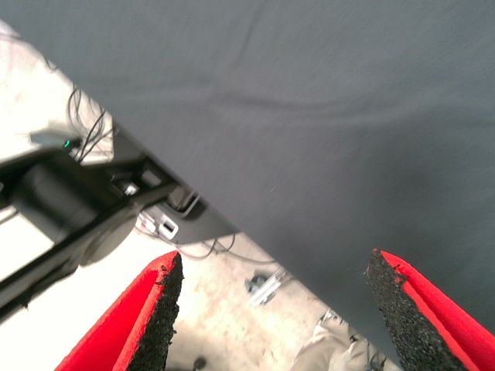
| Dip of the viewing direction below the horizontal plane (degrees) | 62 |
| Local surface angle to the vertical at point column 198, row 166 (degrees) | 90 |
